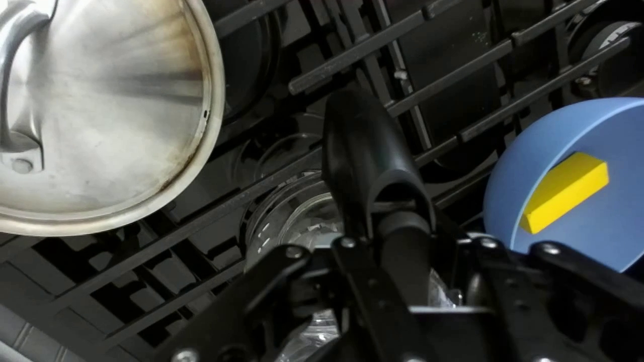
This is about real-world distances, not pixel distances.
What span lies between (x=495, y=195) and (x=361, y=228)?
0.18 metres

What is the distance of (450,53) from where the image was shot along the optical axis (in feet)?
0.97

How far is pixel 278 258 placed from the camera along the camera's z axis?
0.12 metres

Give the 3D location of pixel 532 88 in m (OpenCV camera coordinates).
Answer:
(0.169, -0.077, 0.301)

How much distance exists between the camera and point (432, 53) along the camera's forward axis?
293mm

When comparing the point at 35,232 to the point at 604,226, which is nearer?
the point at 35,232

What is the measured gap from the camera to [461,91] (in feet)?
1.02

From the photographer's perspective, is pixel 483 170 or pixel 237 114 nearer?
pixel 237 114

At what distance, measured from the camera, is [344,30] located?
25.3 centimetres

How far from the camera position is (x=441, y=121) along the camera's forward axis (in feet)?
1.04

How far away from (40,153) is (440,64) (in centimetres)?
27.8

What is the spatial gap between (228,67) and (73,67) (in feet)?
0.30

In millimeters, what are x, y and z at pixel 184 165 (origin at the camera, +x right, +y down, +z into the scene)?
(-90, -12, 238)

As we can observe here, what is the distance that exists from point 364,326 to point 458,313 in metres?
0.03

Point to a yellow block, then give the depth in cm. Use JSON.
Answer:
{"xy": [568, 193], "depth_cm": 31.5}

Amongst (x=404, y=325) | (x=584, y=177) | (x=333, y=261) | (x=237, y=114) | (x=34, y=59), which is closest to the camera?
(x=404, y=325)

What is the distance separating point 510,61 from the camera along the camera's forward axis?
0.31 m

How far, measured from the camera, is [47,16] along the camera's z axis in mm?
174
